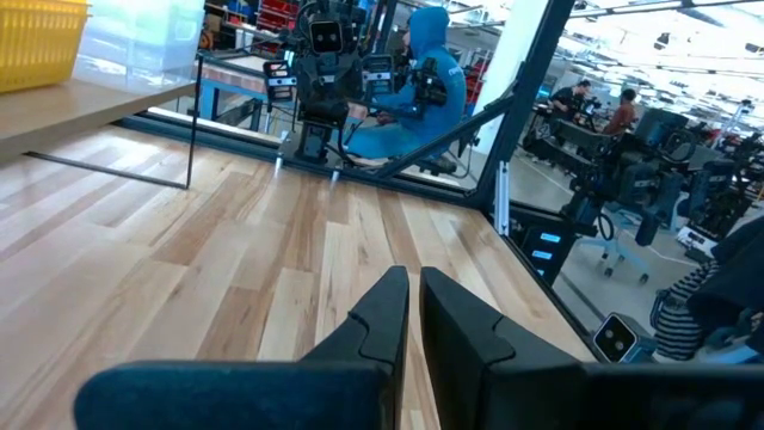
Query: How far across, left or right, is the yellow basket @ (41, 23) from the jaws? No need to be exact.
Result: My estimate is 25 cm to the left.
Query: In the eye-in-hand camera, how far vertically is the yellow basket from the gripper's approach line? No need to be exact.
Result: 9 cm up.
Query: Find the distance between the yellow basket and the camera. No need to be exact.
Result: I'd say 27 cm.
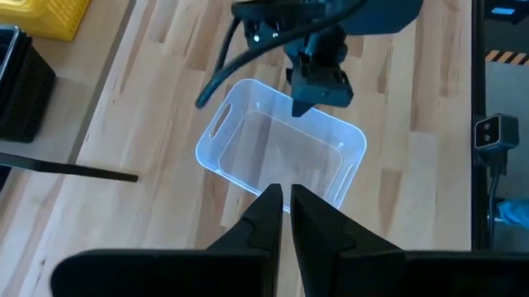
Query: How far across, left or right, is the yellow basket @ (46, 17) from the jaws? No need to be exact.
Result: My estimate is 25 cm to the left.
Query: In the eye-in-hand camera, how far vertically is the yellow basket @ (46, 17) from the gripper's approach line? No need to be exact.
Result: 9 cm up.
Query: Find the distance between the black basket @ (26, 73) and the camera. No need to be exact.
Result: I'd say 27 cm.
